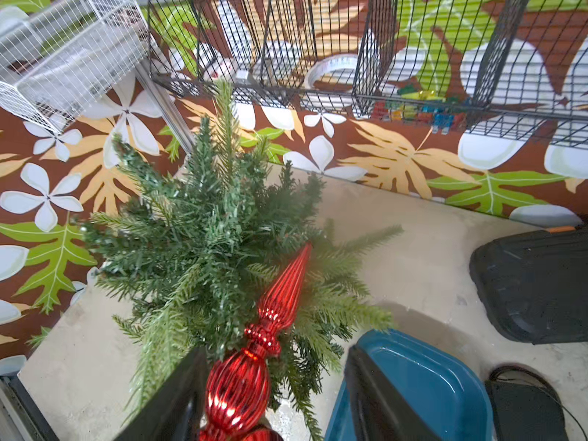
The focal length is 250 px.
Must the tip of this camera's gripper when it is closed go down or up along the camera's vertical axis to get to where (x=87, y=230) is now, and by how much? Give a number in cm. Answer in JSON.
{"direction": "up", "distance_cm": 4.5}

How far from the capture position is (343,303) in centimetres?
16.9

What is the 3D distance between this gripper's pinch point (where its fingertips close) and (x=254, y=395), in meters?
0.058

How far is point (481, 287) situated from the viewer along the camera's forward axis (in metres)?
0.420

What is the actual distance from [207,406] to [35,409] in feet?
2.111

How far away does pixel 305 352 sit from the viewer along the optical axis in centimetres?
25.4

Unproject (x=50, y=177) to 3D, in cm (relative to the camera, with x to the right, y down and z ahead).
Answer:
(-54.9, -9.0, 51.1)

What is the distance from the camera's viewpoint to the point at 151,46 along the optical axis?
49.0 cm

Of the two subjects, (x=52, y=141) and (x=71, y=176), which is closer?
(x=52, y=141)

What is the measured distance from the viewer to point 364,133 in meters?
0.511

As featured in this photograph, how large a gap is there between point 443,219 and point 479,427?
12.69 inches

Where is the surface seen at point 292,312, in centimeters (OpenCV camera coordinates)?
(-0.2, 5.8, 16.7)

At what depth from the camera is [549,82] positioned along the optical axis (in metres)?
0.333

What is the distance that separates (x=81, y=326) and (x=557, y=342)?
0.869 meters

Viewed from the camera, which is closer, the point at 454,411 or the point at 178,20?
the point at 454,411

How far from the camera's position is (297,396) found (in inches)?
9.11

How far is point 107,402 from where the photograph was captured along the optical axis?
44.6cm

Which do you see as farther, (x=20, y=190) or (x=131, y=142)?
(x=131, y=142)

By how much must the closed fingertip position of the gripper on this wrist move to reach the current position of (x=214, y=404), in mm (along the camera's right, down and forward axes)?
(-36, 41, 34)

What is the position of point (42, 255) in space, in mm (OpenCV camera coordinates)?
(-591, 76, 533)

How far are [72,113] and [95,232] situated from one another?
40.6 centimetres

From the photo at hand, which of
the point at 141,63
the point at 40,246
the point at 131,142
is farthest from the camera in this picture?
the point at 131,142

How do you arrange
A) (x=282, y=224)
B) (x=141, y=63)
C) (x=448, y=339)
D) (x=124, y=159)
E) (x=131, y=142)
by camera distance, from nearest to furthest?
(x=124, y=159) < (x=282, y=224) < (x=448, y=339) < (x=141, y=63) < (x=131, y=142)

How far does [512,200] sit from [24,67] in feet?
3.046

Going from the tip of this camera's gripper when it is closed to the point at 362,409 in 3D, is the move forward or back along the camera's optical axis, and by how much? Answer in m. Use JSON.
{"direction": "back", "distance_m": 0.017}

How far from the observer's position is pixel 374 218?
55.2 centimetres

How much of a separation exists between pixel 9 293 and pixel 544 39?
99.0 centimetres
